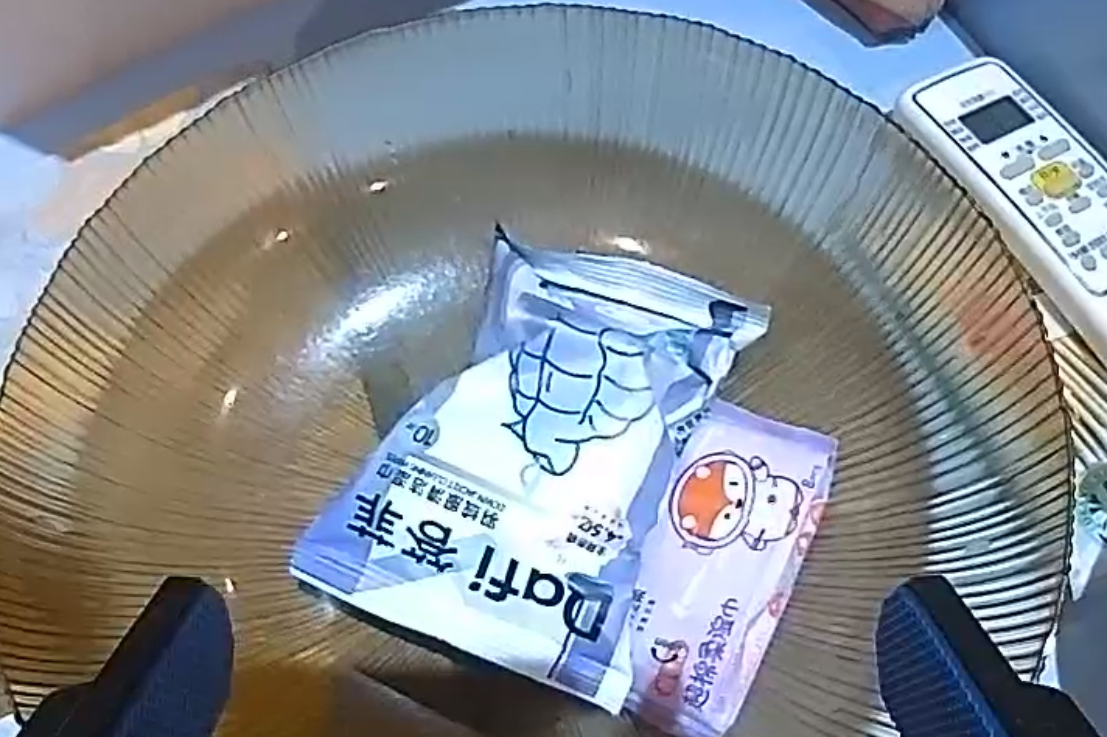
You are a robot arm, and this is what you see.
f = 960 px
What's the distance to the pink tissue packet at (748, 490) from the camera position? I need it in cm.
Roughly 24.2 cm.
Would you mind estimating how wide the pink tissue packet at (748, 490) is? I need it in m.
I'd estimate 0.040 m.
